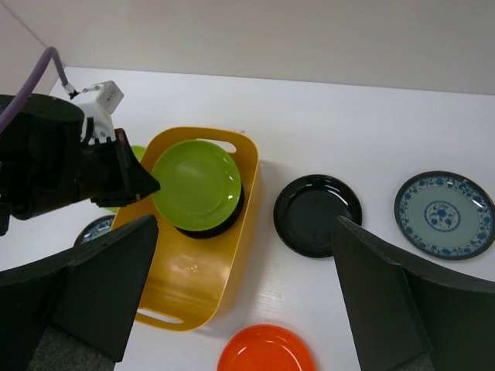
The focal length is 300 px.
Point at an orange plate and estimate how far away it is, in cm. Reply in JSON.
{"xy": [261, 347], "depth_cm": 46.5}
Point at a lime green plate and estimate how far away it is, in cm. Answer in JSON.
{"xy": [198, 177], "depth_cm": 52.4}
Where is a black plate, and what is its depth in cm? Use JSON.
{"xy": [308, 205], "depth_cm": 54.3}
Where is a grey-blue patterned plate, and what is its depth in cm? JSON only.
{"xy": [444, 212], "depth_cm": 49.7}
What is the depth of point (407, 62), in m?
0.551
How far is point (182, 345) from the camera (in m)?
0.495
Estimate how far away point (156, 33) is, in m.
0.649
